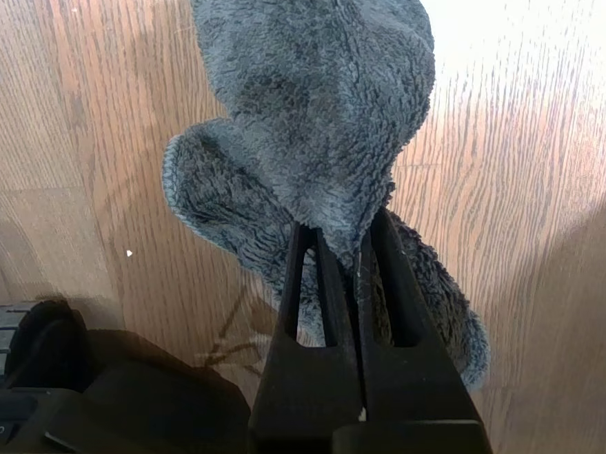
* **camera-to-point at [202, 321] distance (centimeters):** 55.5
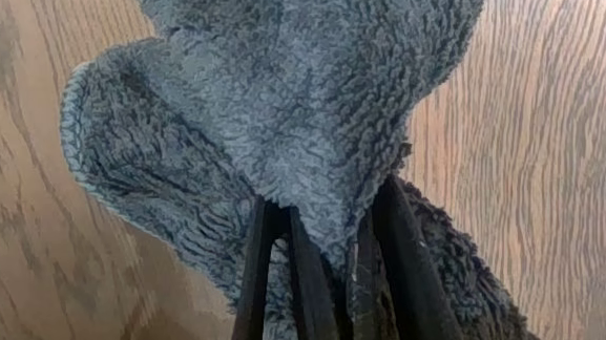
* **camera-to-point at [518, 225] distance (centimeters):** 49.9
